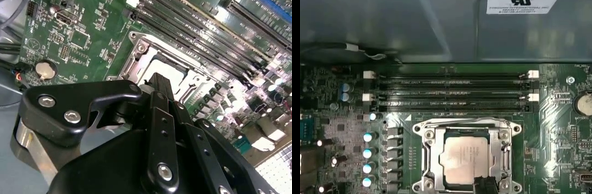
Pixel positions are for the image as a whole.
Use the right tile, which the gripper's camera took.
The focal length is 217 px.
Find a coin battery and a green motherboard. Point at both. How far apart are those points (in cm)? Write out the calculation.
Coin battery: pixel (586, 105), depth ~ 20.0 cm
Green motherboard: pixel (559, 148), depth ~ 20.4 cm
Difference across the image ~ 4.7 cm
Depth difference = 20.4 - 20.0 = 0.4 cm
Straight-line distance = sqrt(difference across the image**2 + depth difference**2) = sqrt(4.7**2 + 0.4**2) = 4.7 cm
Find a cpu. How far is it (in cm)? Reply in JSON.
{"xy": [465, 157], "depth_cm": 19.6}
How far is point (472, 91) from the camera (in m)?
0.206
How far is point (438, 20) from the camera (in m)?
0.119
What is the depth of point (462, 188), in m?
0.198
